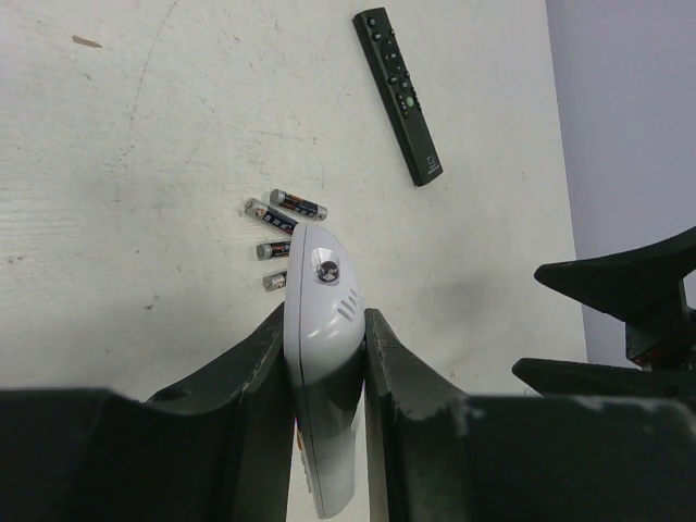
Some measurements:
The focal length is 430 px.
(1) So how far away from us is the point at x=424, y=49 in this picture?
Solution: roughly 421 mm
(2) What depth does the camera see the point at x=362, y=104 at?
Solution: roughly 347 mm
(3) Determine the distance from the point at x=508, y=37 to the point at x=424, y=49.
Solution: roughly 232 mm
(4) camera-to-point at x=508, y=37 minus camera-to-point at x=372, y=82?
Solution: roughly 217 mm
